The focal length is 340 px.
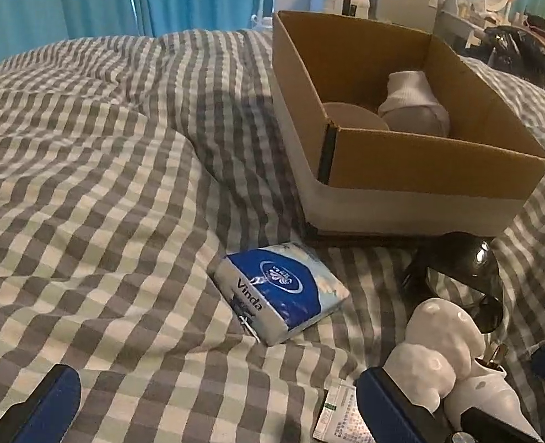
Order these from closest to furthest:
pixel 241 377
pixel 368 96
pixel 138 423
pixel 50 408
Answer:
pixel 50 408
pixel 138 423
pixel 241 377
pixel 368 96

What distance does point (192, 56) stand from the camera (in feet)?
1.42

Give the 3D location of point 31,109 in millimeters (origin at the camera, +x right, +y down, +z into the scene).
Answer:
(-222, -119, 254)

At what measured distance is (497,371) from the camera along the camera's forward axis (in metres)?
0.16

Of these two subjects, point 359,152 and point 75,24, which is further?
point 75,24

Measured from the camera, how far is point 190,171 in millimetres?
246

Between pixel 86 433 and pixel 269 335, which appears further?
pixel 269 335

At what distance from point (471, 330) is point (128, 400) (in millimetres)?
177

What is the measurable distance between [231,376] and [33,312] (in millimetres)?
86

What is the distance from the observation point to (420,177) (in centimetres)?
19.6

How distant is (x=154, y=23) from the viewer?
1.94 meters

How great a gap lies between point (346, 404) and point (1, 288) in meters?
0.17

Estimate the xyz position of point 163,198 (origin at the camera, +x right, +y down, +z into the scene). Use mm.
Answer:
(-68, -15, 207)

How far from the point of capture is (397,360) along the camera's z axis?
171 millimetres

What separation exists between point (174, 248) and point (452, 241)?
0.592 ft

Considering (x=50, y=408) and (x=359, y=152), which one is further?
(x=359, y=152)

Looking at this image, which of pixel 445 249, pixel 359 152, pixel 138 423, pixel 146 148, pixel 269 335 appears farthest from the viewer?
pixel 146 148

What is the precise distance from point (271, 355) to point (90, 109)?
264mm

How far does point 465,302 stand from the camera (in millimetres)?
220

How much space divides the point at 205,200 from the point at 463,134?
26.2 cm

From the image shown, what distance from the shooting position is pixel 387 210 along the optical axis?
220mm

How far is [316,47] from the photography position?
0.34m

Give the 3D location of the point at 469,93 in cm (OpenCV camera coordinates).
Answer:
(19.9, -13.2, 27.9)
